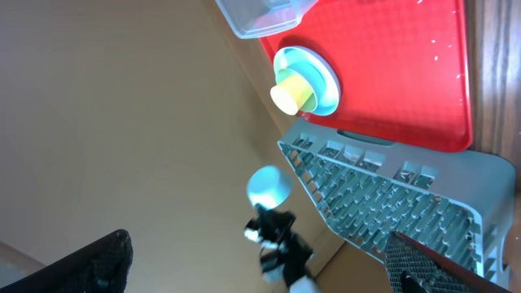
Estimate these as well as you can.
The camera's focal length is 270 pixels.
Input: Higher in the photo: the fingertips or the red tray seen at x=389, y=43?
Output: the red tray seen at x=389, y=43
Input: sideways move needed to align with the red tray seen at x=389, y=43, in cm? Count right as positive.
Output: 19.9
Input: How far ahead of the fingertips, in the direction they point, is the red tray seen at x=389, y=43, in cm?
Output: 36.1
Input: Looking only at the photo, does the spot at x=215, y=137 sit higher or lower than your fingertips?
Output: higher
